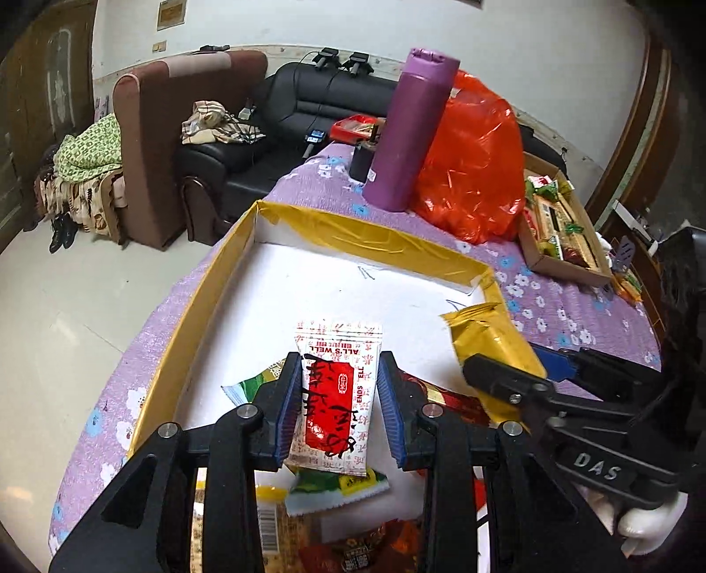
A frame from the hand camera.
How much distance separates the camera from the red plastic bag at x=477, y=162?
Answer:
The distance from the camera to the red plastic bag at x=477, y=162 is 29 centimetres.
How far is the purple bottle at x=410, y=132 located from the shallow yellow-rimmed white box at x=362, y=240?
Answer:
The shallow yellow-rimmed white box at x=362, y=240 lies at a distance from the purple bottle at x=410, y=132 of about 15 centimetres.
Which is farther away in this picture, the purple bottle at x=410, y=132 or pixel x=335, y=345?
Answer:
Given the purple bottle at x=410, y=132 and pixel x=335, y=345, the farther one from the lens is the purple bottle at x=410, y=132.
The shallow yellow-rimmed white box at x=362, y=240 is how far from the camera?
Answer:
The shallow yellow-rimmed white box at x=362, y=240 appears at a camera distance of 24 centimetres.
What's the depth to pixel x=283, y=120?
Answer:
The z-distance from the camera to pixel x=283, y=120 is 120 centimetres.
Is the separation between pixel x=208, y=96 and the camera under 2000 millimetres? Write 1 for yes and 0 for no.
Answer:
1
